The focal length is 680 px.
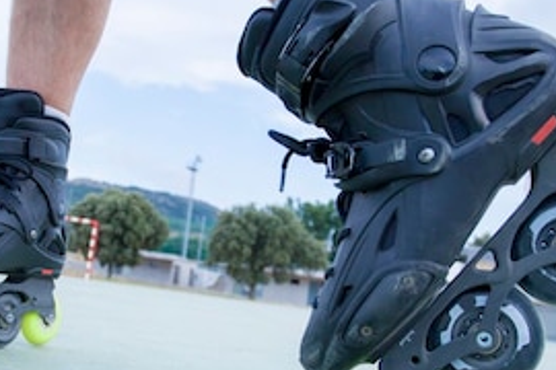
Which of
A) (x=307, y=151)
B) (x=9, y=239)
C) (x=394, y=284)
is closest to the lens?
(x=394, y=284)

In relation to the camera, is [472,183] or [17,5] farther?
[17,5]

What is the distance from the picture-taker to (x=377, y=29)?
2.88 feet

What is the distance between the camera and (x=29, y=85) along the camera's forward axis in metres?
1.42

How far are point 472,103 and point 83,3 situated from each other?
92cm

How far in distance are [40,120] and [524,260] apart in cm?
97

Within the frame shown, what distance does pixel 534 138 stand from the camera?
0.87m

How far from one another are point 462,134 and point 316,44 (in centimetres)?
21

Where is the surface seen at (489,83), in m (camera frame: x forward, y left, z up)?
(0.88, -0.26, 0.12)

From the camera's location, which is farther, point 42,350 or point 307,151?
point 42,350

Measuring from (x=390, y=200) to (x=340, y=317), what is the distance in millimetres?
157

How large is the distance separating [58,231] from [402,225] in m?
0.86

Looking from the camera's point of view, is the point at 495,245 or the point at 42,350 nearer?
the point at 495,245

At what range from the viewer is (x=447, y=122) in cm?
87

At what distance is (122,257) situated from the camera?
31.5 metres

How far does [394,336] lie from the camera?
820 millimetres

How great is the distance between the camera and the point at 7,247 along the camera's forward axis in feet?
4.18

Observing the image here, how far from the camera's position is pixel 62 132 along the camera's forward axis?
141cm

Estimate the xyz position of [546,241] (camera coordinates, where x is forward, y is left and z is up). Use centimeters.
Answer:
(88, -33, -7)

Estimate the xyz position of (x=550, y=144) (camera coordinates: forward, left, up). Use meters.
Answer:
(0.89, -0.34, 0.05)

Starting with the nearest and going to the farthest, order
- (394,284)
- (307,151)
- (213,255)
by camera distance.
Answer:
1. (394,284)
2. (307,151)
3. (213,255)

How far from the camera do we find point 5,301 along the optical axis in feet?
4.50

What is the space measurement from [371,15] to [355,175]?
0.65 ft
